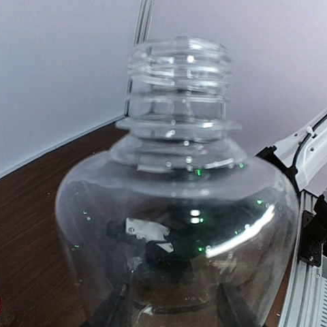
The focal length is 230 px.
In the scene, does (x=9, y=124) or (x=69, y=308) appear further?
(x=9, y=124)

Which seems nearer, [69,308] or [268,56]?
[69,308]

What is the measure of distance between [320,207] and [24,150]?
0.779 metres

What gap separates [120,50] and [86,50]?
157 millimetres

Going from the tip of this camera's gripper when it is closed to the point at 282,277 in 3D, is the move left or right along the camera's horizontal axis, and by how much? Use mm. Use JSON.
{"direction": "right", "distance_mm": 248}

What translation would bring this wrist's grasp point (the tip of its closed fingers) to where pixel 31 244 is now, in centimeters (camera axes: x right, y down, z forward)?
(-25.9, 9.8, 28.1)

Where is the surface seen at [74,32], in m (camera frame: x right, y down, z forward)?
(-0.247, -0.360, 0.533)

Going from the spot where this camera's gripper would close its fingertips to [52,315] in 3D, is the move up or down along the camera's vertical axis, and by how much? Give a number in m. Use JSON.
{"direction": "down", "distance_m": 0.182}

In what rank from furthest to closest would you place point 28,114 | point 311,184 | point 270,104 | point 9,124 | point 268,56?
point 311,184 → point 270,104 → point 268,56 → point 28,114 → point 9,124

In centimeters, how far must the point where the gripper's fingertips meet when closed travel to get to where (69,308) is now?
31.3

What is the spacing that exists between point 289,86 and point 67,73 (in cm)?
64.0

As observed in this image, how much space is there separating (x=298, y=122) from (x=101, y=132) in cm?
62.8

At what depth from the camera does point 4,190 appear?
1.512 ft

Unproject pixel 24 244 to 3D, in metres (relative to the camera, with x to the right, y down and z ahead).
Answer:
(-0.269, 0.154, 0.368)

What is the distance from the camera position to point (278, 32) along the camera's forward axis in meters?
0.523

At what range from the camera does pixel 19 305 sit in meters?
0.273

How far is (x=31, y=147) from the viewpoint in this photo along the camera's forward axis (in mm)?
577

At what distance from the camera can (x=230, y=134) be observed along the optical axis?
736mm

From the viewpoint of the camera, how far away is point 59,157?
0.603 metres

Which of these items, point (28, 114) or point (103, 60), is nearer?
point (28, 114)

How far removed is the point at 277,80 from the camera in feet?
1.920

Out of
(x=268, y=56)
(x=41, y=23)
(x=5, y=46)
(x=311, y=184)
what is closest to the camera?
(x=5, y=46)

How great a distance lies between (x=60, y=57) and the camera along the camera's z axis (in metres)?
0.535

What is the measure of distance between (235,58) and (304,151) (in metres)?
0.485

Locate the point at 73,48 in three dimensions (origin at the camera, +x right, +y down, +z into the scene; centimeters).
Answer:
(-25.5, -32.4, 55.6)

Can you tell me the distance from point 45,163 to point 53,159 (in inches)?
1.09

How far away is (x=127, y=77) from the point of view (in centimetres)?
82.2
